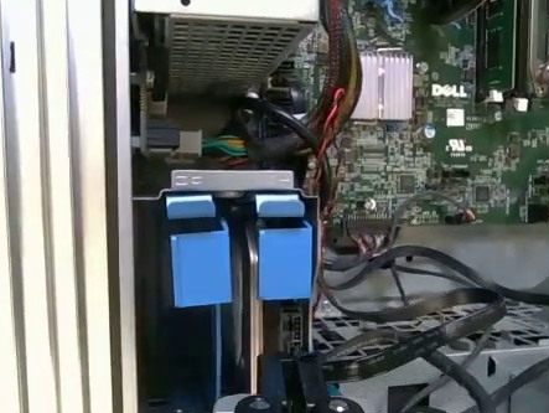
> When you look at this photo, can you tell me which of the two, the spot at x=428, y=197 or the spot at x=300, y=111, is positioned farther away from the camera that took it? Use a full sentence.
Between the spot at x=300, y=111 and the spot at x=428, y=197, the one that lies farther from the camera is the spot at x=428, y=197.
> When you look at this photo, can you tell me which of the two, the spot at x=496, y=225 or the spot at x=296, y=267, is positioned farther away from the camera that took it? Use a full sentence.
Between the spot at x=296, y=267 and the spot at x=496, y=225, the one that lies farther from the camera is the spot at x=496, y=225.
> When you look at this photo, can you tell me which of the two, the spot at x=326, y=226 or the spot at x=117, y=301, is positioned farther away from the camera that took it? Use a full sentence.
Between the spot at x=117, y=301 and the spot at x=326, y=226, the one that lies farther from the camera is the spot at x=326, y=226.
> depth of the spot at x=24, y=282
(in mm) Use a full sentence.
The distance between the camera and the spot at x=24, y=282 comes out to 295 millimeters.
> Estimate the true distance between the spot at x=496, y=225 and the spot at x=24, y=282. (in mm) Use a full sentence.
The distance of the spot at x=496, y=225 from the spot at x=24, y=282 is about 331 millimeters.
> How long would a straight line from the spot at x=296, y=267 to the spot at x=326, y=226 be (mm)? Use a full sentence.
A straight line from the spot at x=296, y=267 to the spot at x=326, y=226 would be 149 millimeters long.
